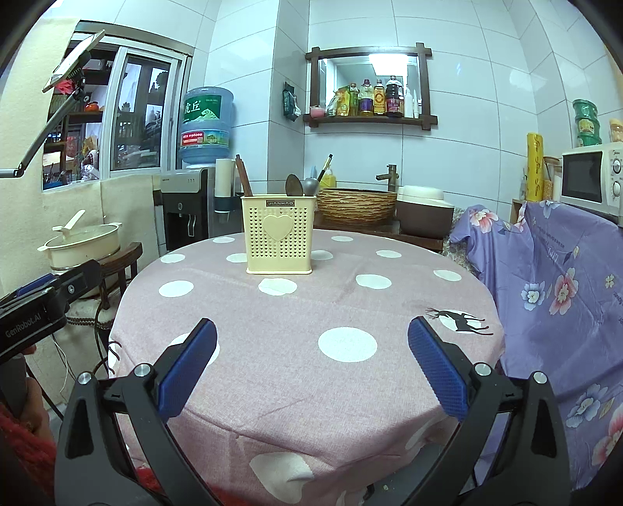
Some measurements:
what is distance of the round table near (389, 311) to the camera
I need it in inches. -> Around 13.6 inches.
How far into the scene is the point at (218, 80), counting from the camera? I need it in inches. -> Around 41.2 inches.
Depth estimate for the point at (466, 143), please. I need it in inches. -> Around 40.3 inches.
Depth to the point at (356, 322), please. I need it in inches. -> Around 12.5 inches.
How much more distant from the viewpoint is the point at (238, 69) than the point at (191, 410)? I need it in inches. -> Around 32.3 inches.
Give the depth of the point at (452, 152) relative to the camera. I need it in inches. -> Around 42.2 inches.
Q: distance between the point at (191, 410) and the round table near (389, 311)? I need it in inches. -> Around 11.7 inches.
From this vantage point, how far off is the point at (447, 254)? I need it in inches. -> Around 31.8 inches.
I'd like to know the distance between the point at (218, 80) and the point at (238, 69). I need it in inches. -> Around 5.9 inches.
